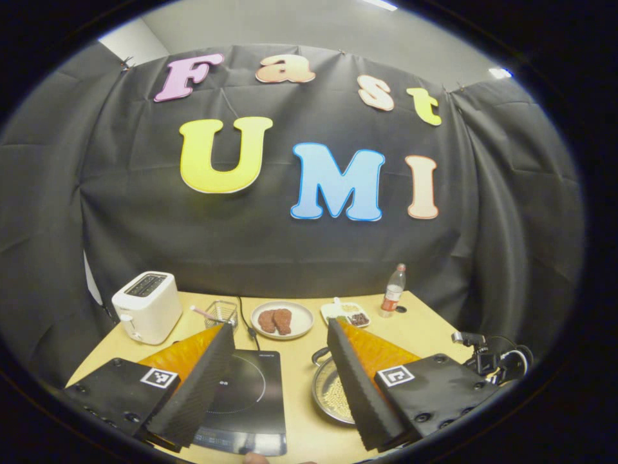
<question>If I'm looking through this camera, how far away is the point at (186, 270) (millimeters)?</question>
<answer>727 millimetres</answer>
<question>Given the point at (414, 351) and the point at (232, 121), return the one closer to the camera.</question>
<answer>the point at (414, 351)</answer>
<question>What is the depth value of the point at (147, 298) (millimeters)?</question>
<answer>398 millimetres</answer>
